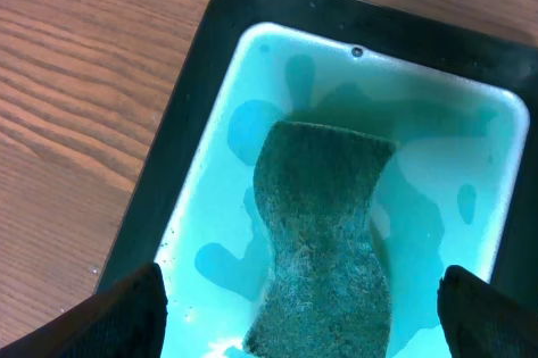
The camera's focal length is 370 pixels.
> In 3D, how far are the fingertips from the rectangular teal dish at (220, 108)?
0.140 meters
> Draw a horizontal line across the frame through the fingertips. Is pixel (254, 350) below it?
yes
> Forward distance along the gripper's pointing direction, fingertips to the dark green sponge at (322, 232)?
0.067 meters
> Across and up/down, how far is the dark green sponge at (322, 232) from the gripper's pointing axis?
0.010 meters to the right, 0.035 meters down
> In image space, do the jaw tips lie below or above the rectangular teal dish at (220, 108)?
below
